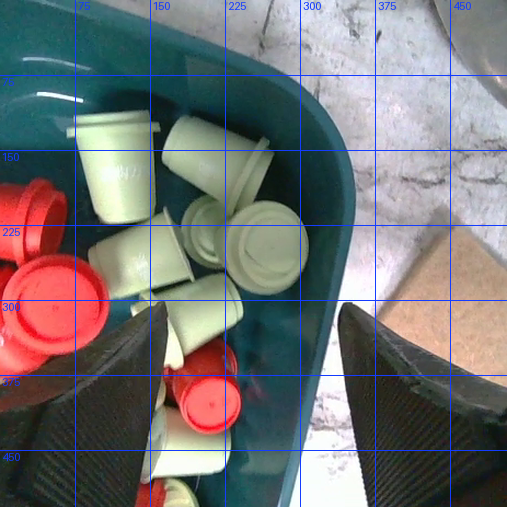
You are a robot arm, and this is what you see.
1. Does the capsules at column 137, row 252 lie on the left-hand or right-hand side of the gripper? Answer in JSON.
{"result": "left"}
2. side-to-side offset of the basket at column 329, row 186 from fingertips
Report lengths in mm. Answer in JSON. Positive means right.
{"right_mm": 33}
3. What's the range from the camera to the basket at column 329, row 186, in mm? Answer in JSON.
{"result_mm": 169}
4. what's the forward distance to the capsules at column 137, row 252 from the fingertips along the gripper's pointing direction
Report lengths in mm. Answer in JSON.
{"result_mm": 35}
